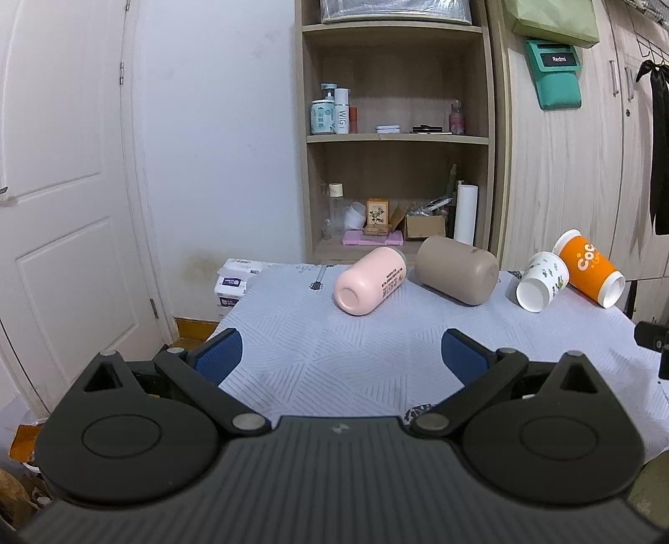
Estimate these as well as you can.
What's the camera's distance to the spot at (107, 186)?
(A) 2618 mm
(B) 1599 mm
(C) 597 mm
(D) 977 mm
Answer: (D) 977 mm
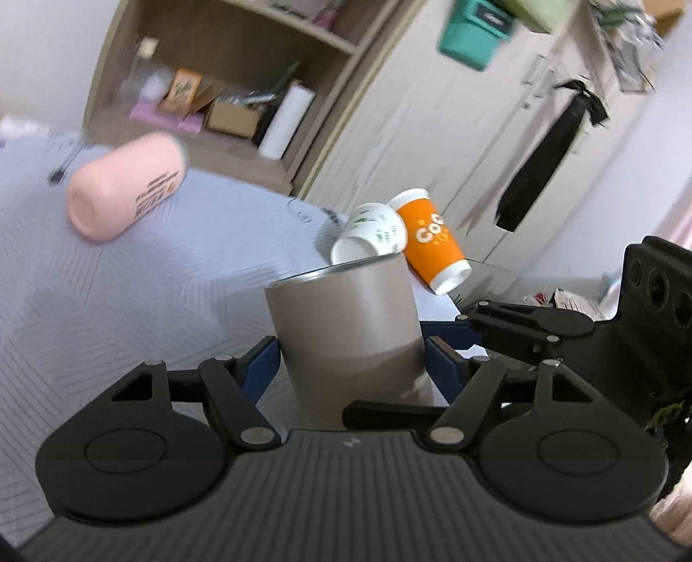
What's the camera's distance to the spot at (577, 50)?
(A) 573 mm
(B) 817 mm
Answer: (A) 573 mm
